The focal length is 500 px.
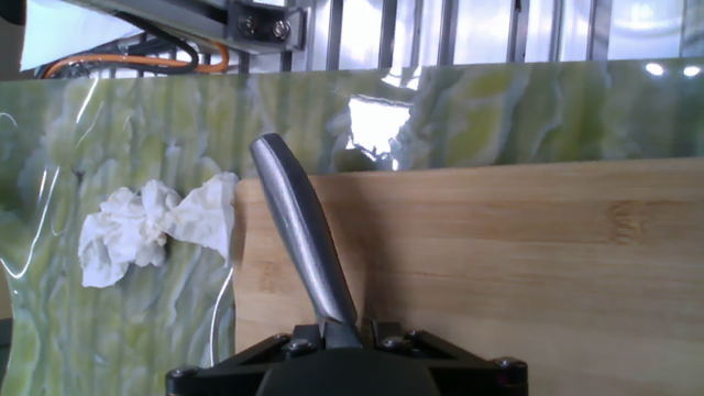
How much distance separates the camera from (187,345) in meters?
0.393

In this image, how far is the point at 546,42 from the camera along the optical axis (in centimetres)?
26.0

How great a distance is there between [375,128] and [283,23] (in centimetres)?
10.1

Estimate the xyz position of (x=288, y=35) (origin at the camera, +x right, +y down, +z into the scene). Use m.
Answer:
(-0.045, -0.108, 0.340)

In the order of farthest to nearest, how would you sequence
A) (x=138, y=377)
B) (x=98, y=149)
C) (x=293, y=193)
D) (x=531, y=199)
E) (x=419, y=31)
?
1. (x=98, y=149)
2. (x=138, y=377)
3. (x=419, y=31)
4. (x=531, y=199)
5. (x=293, y=193)

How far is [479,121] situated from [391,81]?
6.2cm

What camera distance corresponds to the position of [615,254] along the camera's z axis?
225 millimetres

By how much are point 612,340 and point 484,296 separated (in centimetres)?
5.9

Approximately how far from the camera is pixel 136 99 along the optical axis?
0.430 metres

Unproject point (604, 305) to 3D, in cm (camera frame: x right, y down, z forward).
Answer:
(11.3, 5.1, 22.7)

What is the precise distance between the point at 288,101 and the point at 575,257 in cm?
20.9

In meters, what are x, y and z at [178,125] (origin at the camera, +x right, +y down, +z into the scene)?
(-0.143, -0.055, 0.403)

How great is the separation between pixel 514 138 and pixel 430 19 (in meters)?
0.088

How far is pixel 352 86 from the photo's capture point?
31.9cm

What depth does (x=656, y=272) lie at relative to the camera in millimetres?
217

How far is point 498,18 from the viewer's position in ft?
0.896

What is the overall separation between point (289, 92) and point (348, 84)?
0.156 feet

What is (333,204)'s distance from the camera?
0.304 metres

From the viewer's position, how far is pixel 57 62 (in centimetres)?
48.9

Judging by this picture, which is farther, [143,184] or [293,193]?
[143,184]

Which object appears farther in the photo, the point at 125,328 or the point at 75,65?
the point at 75,65

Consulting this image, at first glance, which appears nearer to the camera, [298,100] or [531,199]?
[531,199]

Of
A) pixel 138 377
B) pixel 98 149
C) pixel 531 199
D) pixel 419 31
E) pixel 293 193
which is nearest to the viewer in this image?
pixel 293 193
